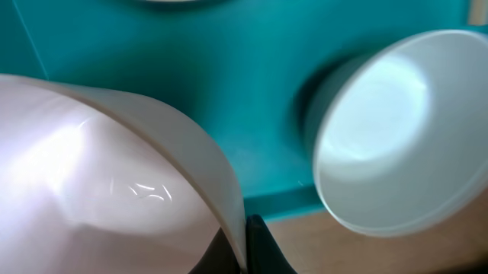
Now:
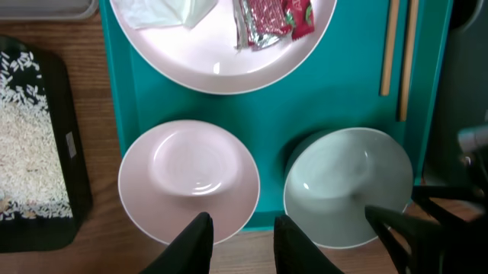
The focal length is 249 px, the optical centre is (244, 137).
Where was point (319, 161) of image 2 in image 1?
[352, 107]
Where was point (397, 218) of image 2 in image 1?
moved
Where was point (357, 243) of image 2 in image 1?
[424, 221]
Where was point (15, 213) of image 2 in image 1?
out of view
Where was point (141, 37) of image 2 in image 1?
out of view
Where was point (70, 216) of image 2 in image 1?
out of view
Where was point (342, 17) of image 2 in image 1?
out of view
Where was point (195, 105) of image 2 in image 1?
[140, 34]
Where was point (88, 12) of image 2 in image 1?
out of view
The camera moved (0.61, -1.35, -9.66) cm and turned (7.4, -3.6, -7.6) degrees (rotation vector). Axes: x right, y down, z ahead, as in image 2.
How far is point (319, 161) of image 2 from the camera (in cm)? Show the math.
Same point in image 1: (352, 107)
Lens distortion: small
With the camera's turn undone = (352, 107) rotated by (-7.4, 3.6, 7.6) degrees = (372, 155)
Shift in x = 372 - 319 = 53 px
Pixels from centre = 372 - 244 = 128 px
Depth = (focal length * move right - pixels from centre * move ahead) / shift = (249 * 0.61 - 128 * (-9.66)) / 53 = (151.89 - (-1236.48)) / 53 = 1388.37 / 53 = 26.2 cm
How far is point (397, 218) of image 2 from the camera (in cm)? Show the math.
Same point in image 1: it moved, so can't triangulate
Depth ~ 18.9 cm
